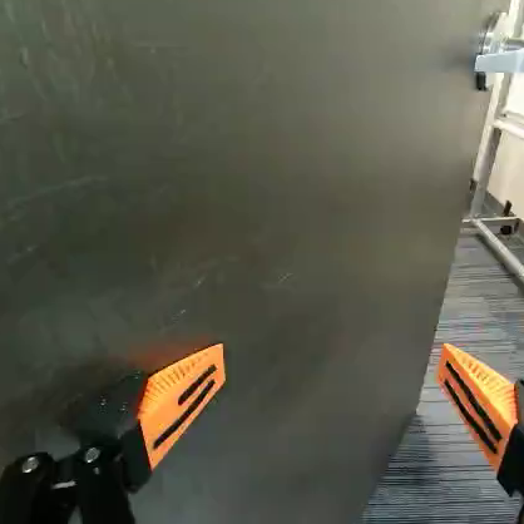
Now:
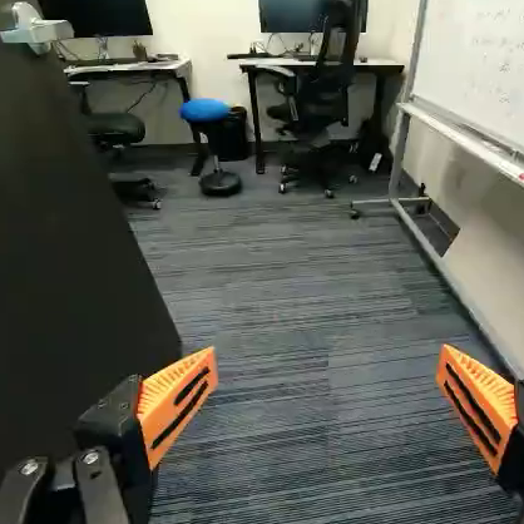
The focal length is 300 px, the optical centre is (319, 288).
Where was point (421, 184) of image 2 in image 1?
[506, 203]
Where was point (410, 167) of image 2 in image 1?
[495, 184]
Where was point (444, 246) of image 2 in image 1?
out of view
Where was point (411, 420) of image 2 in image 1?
hidden
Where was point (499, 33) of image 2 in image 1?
out of view
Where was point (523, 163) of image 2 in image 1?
out of view
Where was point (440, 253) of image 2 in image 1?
out of view
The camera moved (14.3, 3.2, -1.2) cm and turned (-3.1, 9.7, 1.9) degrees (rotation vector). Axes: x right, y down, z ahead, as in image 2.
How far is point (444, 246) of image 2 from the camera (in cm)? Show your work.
Same point in image 1: out of view, so can't triangulate
Depth by eye ≈ 178.6 cm
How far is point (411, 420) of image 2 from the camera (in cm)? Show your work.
Same point in image 1: hidden, so can't triangulate
Depth by eye ≈ 100.4 cm
